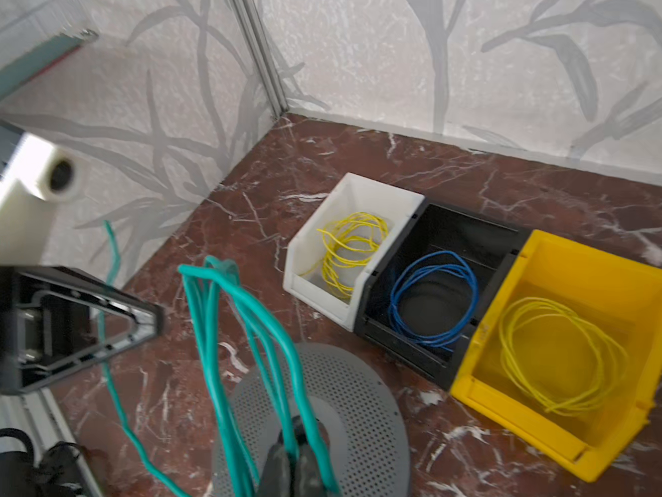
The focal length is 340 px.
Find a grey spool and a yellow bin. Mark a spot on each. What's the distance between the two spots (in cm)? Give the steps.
Grey spool: at (354, 403), depth ≈ 33.9 cm
Yellow bin: at (628, 296), depth ≈ 32.9 cm
Gap across the image ≈ 28.3 cm
Depth gap = 33.9 - 32.9 = 1.0 cm
Straight-line distance = sqrt(gap across the image^2 + depth gap^2) = sqrt(28.3^2 + 1.0^2) = 28.3 cm
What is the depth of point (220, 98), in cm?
73.8
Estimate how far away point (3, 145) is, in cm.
19.3
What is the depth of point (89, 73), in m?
0.557
